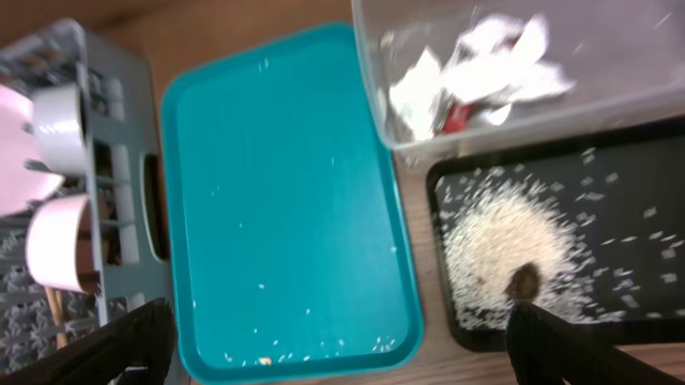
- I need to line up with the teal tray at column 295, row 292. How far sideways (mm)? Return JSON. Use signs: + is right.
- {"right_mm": -54}
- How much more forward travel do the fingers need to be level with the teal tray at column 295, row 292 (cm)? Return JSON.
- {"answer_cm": 25.4}
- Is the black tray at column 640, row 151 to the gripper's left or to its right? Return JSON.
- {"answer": "right"}
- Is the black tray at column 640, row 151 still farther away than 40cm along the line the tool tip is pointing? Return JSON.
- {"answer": false}
